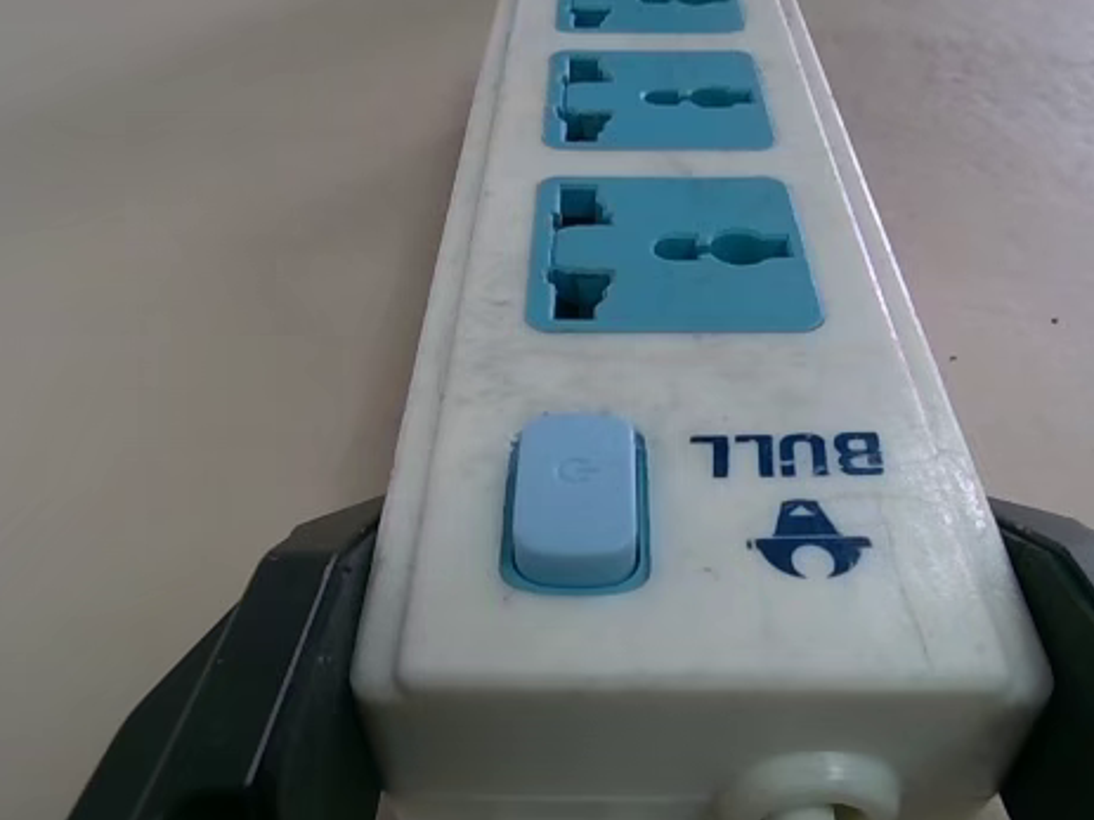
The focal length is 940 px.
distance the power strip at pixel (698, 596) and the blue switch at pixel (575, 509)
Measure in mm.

13 millimeters.

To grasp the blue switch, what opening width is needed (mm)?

12 millimeters.

